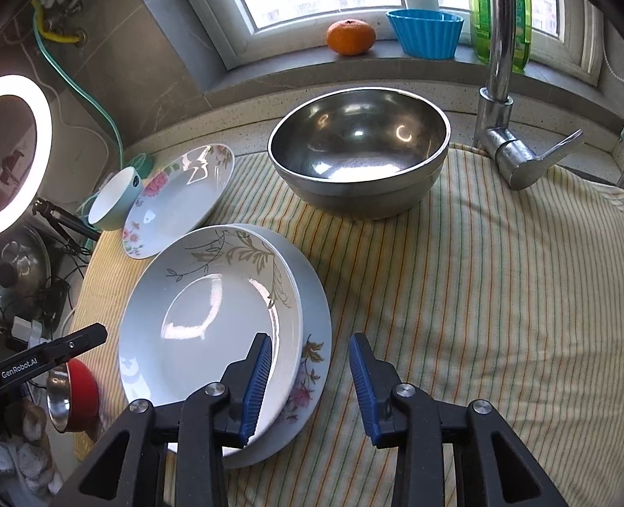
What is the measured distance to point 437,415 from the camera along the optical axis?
0.193 feet

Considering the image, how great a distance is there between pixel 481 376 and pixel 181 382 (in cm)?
22.9

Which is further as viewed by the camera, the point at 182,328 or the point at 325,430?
the point at 182,328

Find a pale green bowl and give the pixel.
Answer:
[116, 199]

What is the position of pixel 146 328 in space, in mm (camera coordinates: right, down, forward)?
(-151, 65, 196)

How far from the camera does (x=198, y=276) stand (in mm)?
223

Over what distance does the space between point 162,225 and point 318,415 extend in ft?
0.957

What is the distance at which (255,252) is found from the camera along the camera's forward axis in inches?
7.85

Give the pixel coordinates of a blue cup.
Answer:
(425, 33)

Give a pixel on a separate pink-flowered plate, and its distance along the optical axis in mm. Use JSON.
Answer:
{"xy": [179, 199], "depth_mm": 321}

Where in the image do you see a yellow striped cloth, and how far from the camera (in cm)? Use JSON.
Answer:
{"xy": [477, 296], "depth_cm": 16.5}

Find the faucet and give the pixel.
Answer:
(502, 84)

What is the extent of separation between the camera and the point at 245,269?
20.7 cm

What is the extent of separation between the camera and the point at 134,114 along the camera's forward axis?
43.7 centimetres

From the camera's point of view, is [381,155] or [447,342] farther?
[381,155]

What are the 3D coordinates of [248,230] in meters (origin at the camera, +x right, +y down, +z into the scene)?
(-0.048, -0.018, 0.194)

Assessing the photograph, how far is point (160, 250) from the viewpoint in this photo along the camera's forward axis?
246mm

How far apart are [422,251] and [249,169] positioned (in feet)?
0.742

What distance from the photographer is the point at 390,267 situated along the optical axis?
0.642 ft

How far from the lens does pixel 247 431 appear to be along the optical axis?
6.2 centimetres

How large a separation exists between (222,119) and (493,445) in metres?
0.547

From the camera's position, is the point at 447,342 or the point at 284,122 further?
the point at 284,122

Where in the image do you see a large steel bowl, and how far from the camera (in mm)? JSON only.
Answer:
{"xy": [359, 147], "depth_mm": 227}
